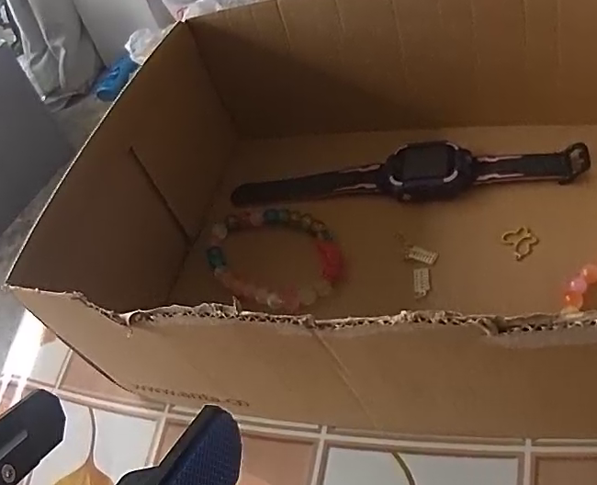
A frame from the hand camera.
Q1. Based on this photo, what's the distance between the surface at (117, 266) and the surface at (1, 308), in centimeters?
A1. 110.5 centimeters.

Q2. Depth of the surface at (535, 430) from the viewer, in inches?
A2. 8.2 inches.

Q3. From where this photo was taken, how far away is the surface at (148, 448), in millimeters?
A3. 289 millimeters.

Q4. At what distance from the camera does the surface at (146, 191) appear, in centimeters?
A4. 33.6 centimeters.

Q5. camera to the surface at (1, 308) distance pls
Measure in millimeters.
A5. 1215 millimeters.

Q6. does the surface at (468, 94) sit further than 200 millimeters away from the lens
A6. Yes.

